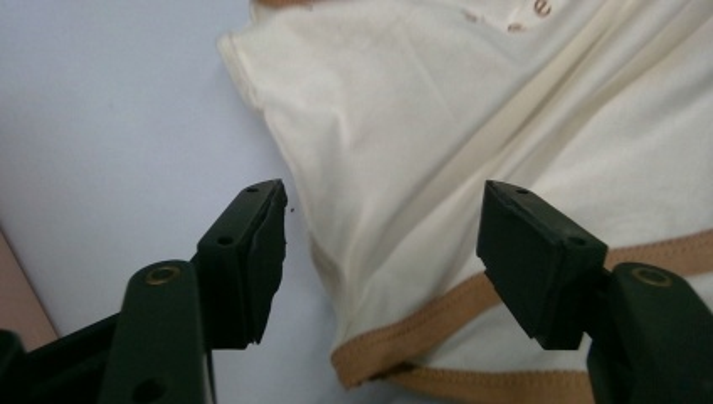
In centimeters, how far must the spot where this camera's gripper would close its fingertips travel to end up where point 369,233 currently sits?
0.9

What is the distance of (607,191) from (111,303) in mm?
189

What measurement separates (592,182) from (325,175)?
97 mm

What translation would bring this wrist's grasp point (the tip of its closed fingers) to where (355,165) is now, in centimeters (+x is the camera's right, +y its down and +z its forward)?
(-1.0, -2.0, 0.8)

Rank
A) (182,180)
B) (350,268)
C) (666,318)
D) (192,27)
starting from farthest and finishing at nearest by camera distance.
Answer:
(192,27), (182,180), (350,268), (666,318)

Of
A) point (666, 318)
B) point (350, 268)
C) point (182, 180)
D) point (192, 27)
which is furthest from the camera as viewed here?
point (192, 27)

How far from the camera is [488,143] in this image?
141 millimetres

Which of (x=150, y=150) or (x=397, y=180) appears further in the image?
(x=150, y=150)

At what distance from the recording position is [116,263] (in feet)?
0.472

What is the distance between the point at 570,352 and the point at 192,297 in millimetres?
101

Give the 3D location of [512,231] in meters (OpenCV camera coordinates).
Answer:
(0.036, 0.007, 0.084)

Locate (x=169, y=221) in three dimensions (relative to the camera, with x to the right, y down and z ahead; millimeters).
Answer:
(-76, 8, 147)

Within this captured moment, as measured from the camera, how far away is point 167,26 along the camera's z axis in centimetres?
18.6

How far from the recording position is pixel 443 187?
13.7 centimetres

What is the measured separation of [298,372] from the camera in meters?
0.122

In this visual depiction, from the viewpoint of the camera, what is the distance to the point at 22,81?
0.604 ft

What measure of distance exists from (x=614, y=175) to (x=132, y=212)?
0.189 m

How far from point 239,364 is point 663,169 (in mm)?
166

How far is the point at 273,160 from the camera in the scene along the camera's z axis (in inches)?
5.96

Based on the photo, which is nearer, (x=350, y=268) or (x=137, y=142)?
(x=350, y=268)

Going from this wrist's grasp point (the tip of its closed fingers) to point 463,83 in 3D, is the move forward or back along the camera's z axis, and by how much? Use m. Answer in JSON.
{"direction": "forward", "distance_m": 0.031}

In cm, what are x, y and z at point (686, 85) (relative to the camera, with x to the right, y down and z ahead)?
(12.8, -4.5, 14.1)

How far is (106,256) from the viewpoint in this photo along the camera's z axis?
146 millimetres

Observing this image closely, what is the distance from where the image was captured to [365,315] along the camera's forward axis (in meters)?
0.124

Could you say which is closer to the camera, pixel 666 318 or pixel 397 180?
pixel 666 318

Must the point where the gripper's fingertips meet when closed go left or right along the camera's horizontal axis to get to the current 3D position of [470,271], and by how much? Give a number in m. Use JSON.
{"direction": "right", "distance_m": 0.028}

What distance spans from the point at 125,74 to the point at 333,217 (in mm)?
140
